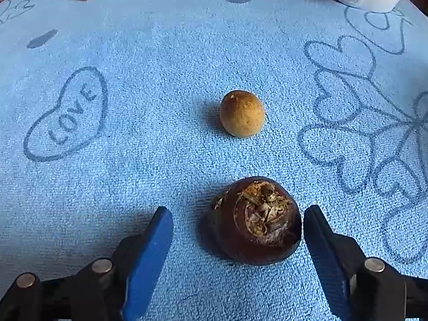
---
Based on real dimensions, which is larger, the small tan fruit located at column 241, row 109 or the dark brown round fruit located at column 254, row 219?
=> the dark brown round fruit
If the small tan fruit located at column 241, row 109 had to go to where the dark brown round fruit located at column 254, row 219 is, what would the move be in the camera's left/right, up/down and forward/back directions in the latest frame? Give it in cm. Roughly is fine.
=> right: 0 cm, down: 5 cm, back: 4 cm
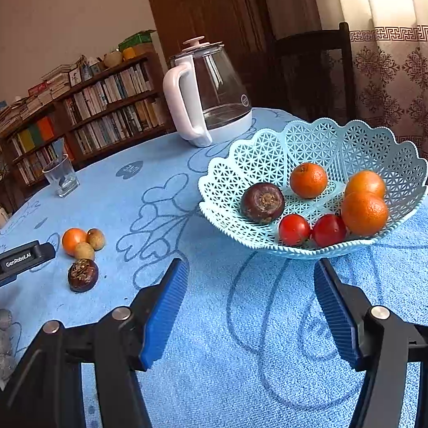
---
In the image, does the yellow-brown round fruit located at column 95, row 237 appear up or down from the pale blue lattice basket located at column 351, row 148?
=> down
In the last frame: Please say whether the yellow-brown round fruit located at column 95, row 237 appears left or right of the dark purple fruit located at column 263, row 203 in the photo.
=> left
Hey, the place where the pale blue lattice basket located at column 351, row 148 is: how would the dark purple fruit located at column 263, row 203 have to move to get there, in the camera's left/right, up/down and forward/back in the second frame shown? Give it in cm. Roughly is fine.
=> right: 11 cm, up: 6 cm, forward: 4 cm
